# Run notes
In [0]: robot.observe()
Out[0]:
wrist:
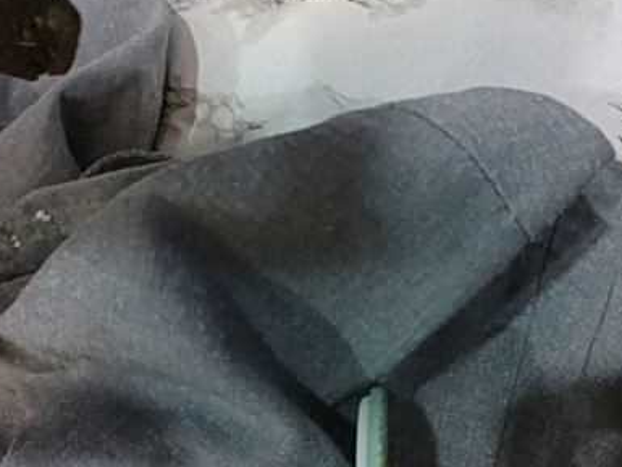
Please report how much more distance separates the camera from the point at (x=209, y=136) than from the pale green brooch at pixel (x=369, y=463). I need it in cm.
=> Approximately 10.8 centimeters
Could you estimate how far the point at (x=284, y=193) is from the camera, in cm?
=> Approximately 9.6 centimeters
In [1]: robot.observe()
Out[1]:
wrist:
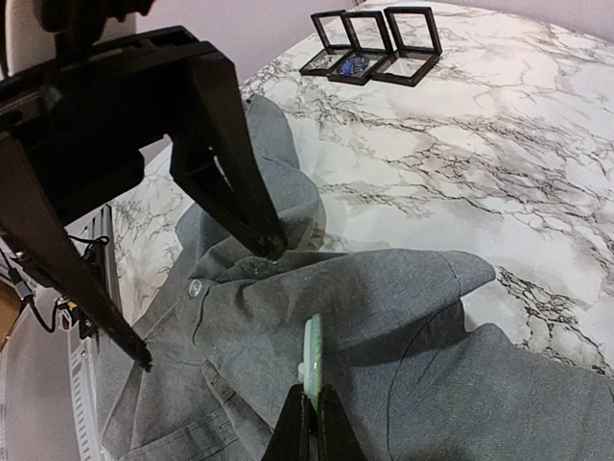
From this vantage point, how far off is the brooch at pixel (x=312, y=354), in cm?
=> Approximately 9.1 centimeters
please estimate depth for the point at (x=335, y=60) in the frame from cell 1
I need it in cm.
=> Approximately 45.6 centimeters
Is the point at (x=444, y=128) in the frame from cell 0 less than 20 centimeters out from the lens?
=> Yes
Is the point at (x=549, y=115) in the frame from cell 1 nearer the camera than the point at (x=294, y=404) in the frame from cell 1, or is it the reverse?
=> The point at (x=294, y=404) in the frame from cell 1
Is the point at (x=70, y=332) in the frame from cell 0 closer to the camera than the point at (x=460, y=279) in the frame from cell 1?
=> Yes
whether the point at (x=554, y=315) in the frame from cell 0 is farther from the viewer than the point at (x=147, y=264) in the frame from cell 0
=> Yes
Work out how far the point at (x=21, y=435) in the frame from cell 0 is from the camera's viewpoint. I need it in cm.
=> Approximately 11.5 centimeters
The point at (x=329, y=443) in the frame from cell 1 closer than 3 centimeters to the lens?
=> No
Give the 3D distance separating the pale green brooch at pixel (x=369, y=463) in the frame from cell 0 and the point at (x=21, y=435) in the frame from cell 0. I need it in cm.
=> Approximately 8.5 centimeters
